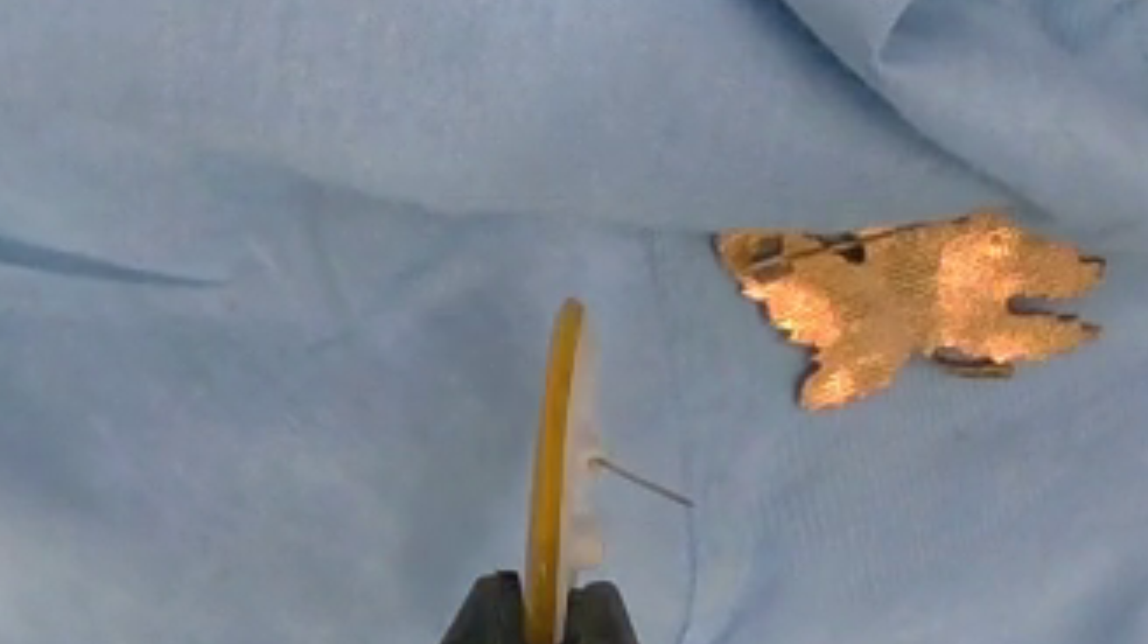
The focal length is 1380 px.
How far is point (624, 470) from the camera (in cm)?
18.0
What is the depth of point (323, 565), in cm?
17.6
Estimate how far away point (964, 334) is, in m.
0.173
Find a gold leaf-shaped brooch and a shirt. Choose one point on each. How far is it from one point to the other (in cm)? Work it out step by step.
Gold leaf-shaped brooch: pixel (876, 299), depth ≈ 17.1 cm
Shirt: pixel (92, 47), depth ≈ 13.1 cm
Difference across the image ≈ 8.6 cm
Depth difference = 17.1 − 13.1 = 4.0 cm
Distance = √(difference across the image² + depth difference²) = √(8.6² + 4.0²) = 9.5 cm
